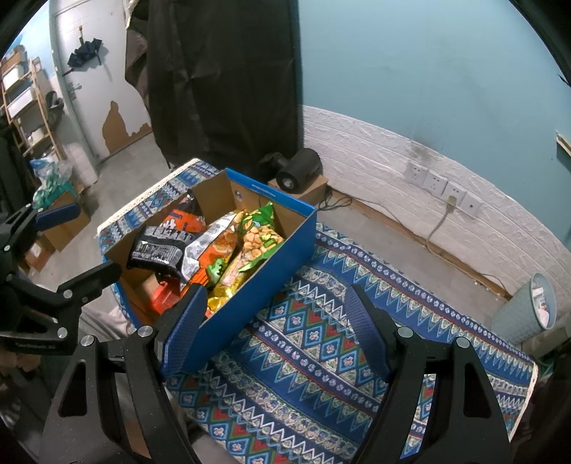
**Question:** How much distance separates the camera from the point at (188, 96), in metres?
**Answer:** About 0.530 m.

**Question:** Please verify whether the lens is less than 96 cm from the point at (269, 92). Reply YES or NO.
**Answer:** YES.

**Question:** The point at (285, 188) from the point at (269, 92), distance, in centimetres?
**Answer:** Somewhere around 40.3 cm.

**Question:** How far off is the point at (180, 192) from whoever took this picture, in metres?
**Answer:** Depth: 0.574 m.

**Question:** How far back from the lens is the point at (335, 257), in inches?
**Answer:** It's about 15.1 in away.

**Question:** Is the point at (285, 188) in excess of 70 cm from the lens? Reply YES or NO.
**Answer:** YES.

